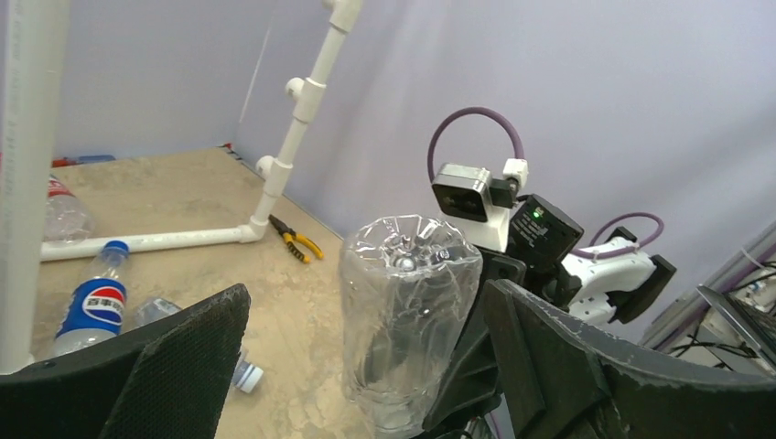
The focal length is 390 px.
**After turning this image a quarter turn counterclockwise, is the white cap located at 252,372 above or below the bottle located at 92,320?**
Above

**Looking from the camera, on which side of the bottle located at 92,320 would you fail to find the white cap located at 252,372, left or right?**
Left

